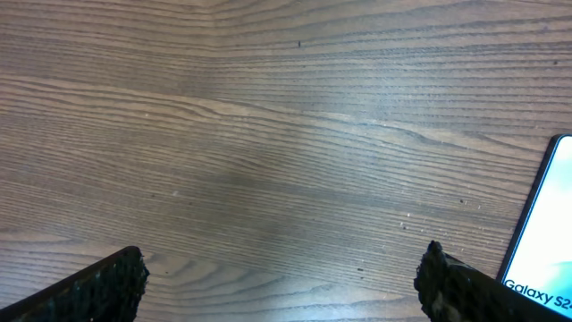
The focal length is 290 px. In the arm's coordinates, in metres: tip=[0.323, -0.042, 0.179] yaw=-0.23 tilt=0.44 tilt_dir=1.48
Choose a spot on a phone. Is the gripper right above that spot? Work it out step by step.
Phone: at (534, 272)
Going straight down, the gripper lands at: (297, 192)
Error right in the picture ~ 0.217 m
Error up in the picture ~ -0.068 m
Picture right, in the arm's axes = (cos(yaw), sin(yaw)) = (cos(-0.23), sin(-0.23)) = (0.974, -0.228)
Picture up, in the arm's axes = (-sin(yaw), cos(yaw)) = (0.228, 0.974)
Move = error right * picture right + error up * picture up = 0.217 * (0.974, -0.228) + (-0.068) * (0.228, 0.974) = (0.196, -0.116) m
New position = tip + move = (0.323, -0.042) + (0.196, -0.116) = (0.519, -0.158) m
Length of the move = sqrt(0.196**2 + (-0.116)**2) = 0.228 m
Lined up (within 0.02 m)? 0.228 >= 0.02, so no
